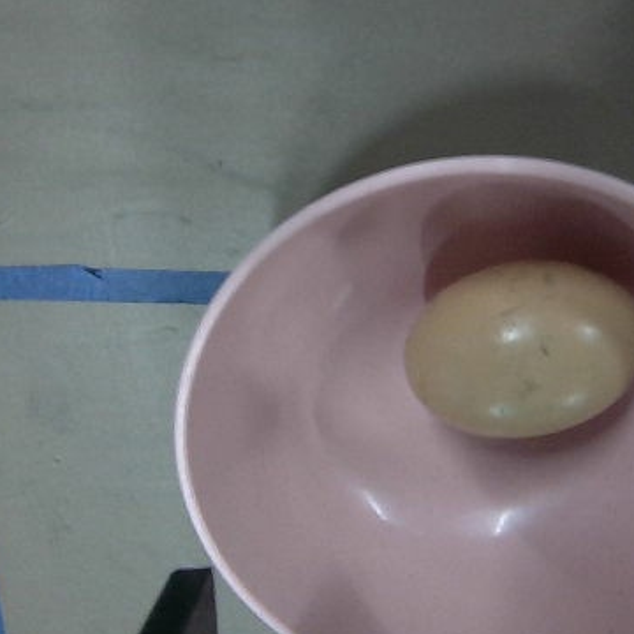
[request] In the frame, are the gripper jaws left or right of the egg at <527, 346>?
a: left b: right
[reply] a
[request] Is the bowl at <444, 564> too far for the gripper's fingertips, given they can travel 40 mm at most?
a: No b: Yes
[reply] b
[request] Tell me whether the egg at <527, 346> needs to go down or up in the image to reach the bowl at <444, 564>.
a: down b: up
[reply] a
